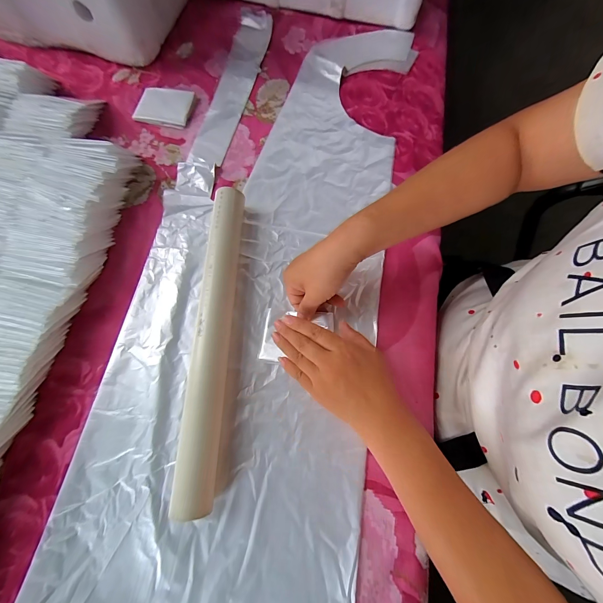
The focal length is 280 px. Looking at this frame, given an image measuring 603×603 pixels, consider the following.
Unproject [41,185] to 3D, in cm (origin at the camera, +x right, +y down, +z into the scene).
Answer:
(-31.3, -13.9, 33.3)

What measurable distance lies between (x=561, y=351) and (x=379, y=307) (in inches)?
7.19

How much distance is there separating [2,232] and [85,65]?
1.076ft

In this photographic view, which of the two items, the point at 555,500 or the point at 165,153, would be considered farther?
the point at 165,153

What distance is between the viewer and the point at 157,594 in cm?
26.0

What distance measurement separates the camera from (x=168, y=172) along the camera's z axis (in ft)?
1.31

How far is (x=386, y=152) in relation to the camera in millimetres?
415

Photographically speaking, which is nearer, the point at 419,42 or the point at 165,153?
the point at 165,153

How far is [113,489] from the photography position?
0.930 ft

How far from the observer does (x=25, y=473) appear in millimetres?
285

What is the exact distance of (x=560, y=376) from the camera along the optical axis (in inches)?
7.03

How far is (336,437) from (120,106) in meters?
0.56

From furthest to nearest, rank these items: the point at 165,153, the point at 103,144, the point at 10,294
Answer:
the point at 165,153 → the point at 103,144 → the point at 10,294

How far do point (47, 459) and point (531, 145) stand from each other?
0.57 m

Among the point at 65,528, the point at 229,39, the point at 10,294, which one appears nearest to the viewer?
the point at 65,528

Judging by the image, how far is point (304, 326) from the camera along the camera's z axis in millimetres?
290

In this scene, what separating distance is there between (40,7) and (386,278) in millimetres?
613

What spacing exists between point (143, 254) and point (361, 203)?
305 millimetres

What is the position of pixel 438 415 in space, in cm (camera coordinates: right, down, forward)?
(16.4, 13.6, 33.0)

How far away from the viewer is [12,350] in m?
0.29

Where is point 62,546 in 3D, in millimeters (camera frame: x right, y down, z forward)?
(-231, 236, 267)

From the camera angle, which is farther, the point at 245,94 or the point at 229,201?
the point at 245,94

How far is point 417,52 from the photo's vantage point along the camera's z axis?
0.48 meters
